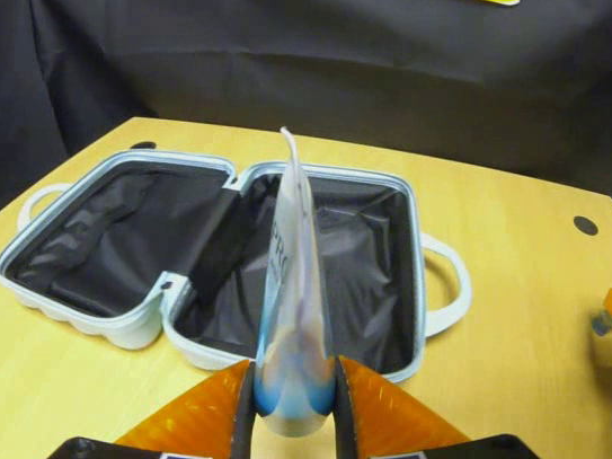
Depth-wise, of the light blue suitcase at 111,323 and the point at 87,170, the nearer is the light blue suitcase at 111,323.
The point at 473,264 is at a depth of 43.1 centimeters.
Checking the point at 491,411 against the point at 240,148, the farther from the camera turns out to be the point at 240,148.
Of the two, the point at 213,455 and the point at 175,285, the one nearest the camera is the point at 213,455.
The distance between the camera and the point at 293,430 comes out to 11.6 centimeters.
